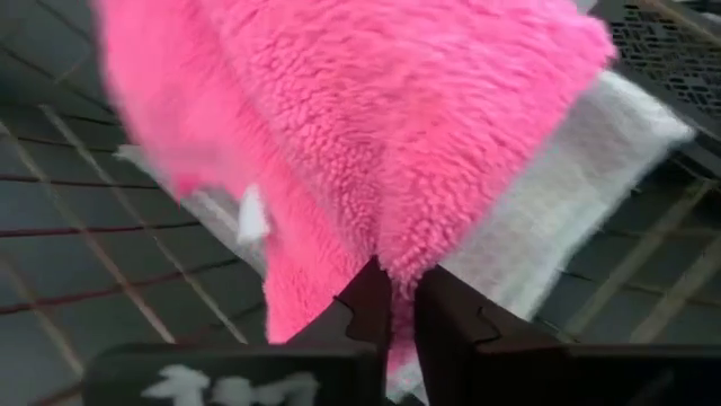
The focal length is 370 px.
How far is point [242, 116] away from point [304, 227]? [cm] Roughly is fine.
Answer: My estimate is 5 centimeters.
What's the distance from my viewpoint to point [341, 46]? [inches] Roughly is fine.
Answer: The depth is 4 inches.
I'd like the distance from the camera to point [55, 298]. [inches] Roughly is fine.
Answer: I'd say 8 inches.
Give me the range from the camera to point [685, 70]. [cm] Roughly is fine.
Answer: It's 44 centimeters away.
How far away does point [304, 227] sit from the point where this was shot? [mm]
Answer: 119 millimeters, roughly.
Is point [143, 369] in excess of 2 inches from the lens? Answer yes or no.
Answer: No.
